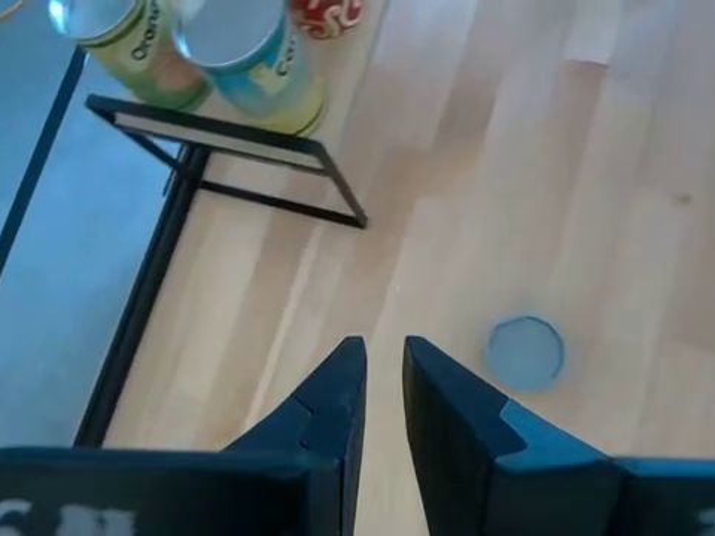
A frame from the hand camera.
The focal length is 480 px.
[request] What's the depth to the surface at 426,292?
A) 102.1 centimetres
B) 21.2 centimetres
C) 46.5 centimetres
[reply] C
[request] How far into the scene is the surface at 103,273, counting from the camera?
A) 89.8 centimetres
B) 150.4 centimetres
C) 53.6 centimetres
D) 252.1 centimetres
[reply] B
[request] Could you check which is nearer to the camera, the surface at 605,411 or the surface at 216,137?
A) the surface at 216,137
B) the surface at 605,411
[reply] A
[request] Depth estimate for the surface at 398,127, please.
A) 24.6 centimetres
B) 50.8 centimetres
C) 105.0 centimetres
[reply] B
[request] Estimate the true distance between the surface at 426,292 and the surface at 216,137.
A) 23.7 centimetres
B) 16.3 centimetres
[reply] A
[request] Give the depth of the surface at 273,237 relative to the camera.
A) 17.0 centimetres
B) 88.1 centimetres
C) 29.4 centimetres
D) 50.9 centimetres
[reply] D
